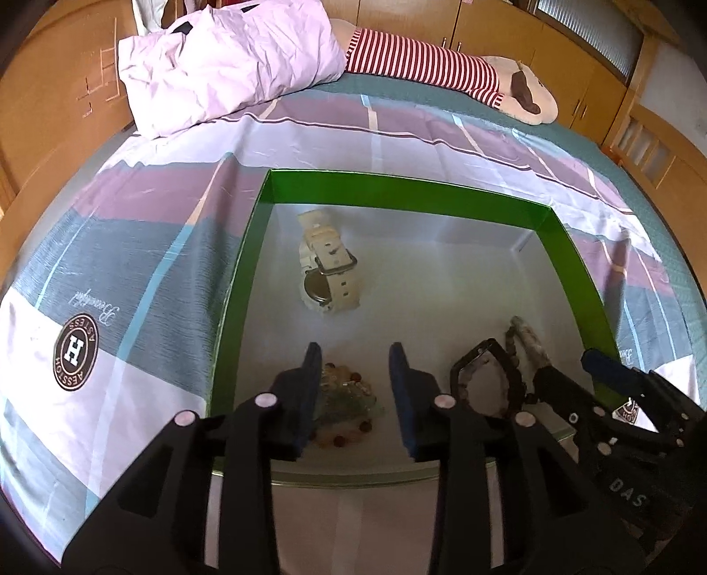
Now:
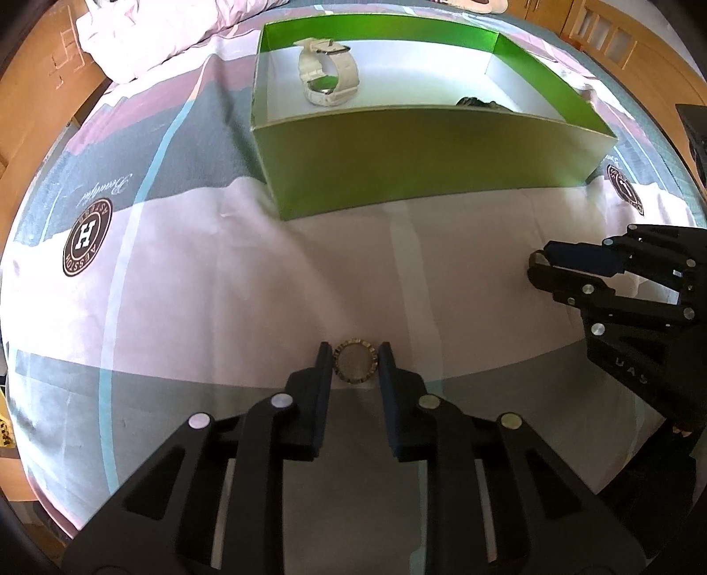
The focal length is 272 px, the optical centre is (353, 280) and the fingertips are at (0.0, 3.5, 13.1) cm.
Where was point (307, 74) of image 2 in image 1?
[307, 258]
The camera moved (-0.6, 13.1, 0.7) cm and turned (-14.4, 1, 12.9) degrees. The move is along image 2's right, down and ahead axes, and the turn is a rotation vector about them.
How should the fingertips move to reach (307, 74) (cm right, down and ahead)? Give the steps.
In image 1: (307, 258)
Lens distortion: too large to triangulate
Depth by eye ~ 19.6 cm
Right of the camera ~ -4.3 cm
Down from the camera ~ -19.2 cm
Offset = (right, down, depth) - fingertips = (-4.3, -19.2, 19.6) - (0.0, 3.5, 13.1) = (-4.3, -22.7, 6.5) cm
Between the fingers? no
